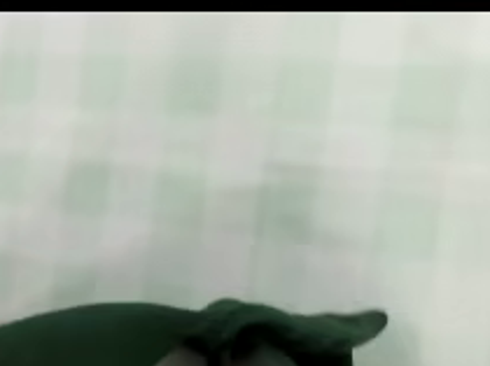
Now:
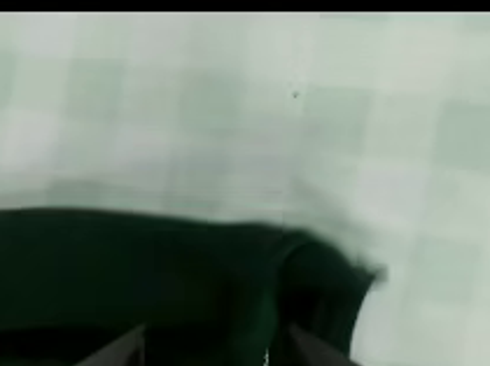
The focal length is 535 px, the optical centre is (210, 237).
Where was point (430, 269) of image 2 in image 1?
out of view
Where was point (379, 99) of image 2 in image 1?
out of view
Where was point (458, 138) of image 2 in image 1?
out of view
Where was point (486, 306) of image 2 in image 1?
out of view
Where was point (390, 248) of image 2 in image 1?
out of view
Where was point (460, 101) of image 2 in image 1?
out of view
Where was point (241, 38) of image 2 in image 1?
out of view
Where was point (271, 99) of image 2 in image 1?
out of view
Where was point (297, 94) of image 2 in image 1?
out of view
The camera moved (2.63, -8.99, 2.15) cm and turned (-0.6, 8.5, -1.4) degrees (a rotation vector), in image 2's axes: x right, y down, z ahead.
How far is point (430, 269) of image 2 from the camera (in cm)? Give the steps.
Match in image 1: out of view, so can't triangulate
Estimated depth ≈ 31.2 cm
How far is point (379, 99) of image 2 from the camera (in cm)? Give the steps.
Match in image 1: out of view, so can't triangulate
Estimated depth ≈ 32.0 cm
